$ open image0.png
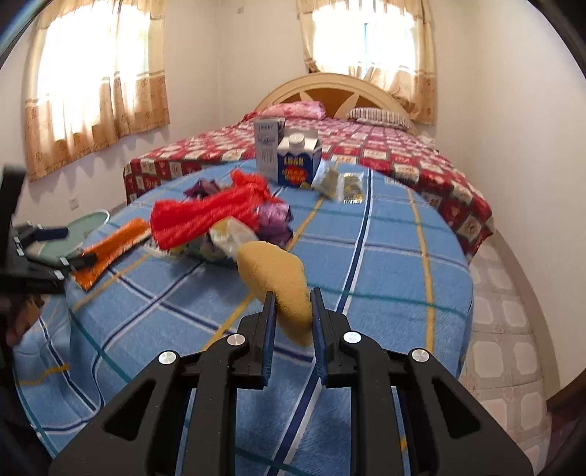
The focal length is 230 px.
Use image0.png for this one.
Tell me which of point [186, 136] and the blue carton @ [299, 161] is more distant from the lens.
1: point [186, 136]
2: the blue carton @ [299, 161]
1
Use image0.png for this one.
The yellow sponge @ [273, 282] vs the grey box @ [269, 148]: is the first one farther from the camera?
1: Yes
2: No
2
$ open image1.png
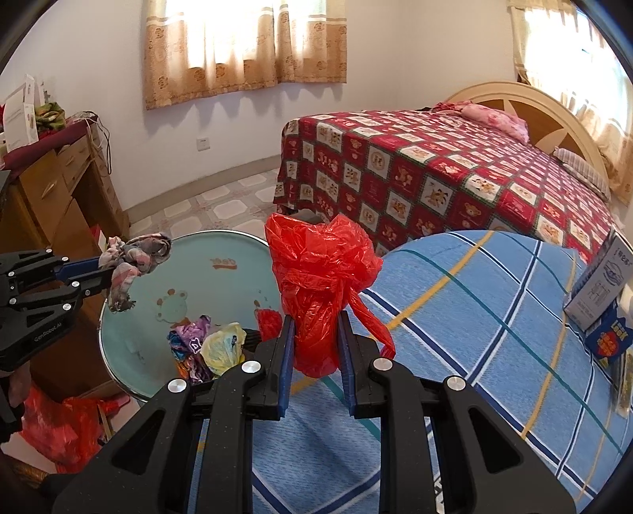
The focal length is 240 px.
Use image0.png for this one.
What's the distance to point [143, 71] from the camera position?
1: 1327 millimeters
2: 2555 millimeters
1
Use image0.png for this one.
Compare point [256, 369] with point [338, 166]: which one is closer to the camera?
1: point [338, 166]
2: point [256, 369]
2
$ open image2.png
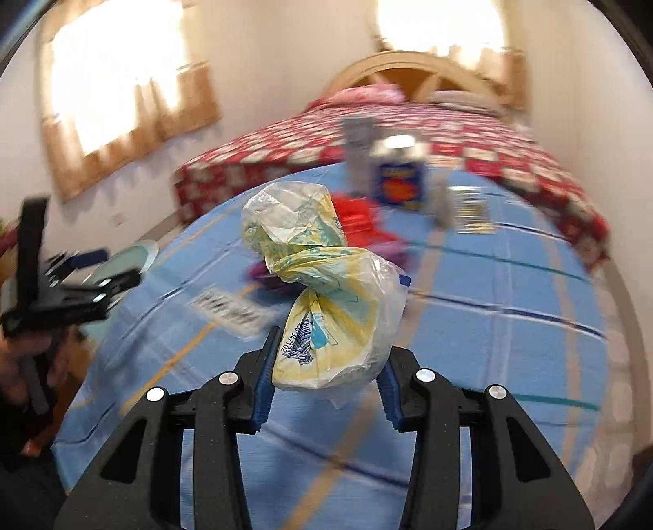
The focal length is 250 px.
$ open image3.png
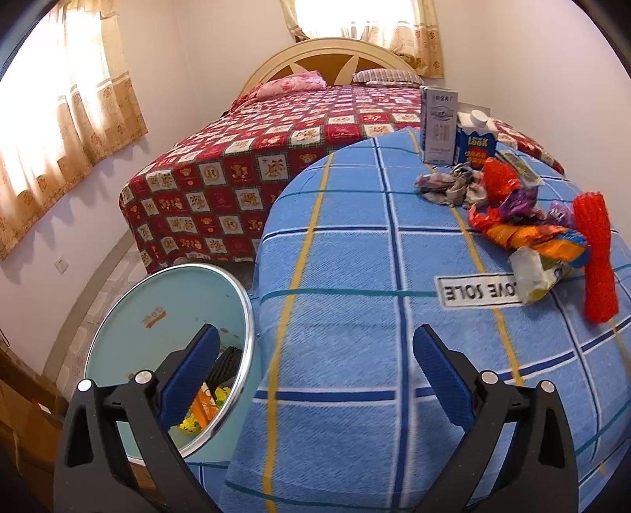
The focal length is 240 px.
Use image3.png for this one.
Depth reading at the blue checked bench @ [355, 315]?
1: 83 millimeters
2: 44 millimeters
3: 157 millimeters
3
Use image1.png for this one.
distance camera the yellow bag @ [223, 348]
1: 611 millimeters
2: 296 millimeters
2
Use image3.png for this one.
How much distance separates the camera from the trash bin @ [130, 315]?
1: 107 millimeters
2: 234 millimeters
2
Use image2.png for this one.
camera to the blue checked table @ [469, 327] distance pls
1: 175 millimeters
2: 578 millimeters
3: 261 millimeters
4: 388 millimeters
1
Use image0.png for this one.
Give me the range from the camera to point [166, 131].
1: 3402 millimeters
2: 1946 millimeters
2
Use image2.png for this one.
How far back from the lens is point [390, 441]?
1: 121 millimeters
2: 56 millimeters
1
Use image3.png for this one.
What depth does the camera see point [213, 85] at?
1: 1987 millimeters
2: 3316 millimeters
1
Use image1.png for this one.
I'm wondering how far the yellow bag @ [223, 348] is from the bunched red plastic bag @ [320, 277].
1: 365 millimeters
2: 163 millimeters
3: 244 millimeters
3
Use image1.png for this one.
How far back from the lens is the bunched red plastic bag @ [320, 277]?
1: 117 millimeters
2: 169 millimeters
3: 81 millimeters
1
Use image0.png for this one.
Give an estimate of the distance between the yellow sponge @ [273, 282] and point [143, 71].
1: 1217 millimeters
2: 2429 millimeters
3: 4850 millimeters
2
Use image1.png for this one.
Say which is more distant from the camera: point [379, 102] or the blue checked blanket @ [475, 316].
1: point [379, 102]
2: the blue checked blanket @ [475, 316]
1
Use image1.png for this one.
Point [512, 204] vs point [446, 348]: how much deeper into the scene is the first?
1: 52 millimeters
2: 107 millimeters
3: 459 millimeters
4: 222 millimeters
4
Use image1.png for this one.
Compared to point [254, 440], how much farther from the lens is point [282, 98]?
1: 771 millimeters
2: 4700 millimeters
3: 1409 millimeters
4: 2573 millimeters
3
